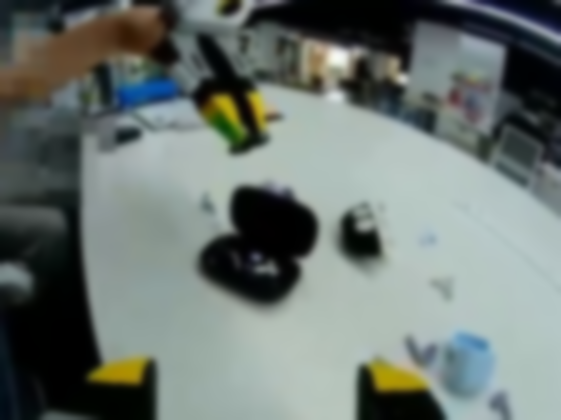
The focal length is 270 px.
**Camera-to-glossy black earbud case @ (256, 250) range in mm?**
About 246 mm.

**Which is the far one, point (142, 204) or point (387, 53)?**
Point (387, 53) is deeper.

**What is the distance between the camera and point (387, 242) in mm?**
Roughly 288 mm.

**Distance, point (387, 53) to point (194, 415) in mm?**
Roughly 6703 mm.

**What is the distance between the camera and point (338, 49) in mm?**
About 5549 mm from the camera.

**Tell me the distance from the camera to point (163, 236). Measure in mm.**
It's roughly 279 mm from the lens.

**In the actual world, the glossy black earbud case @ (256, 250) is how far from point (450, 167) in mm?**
About 660 mm, straight-line.

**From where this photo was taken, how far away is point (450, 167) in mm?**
The camera is 642 mm from point (450, 167).

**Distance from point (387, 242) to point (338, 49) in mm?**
That's roughly 6704 mm.

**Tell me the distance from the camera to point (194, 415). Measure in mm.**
Its depth is about 129 mm.

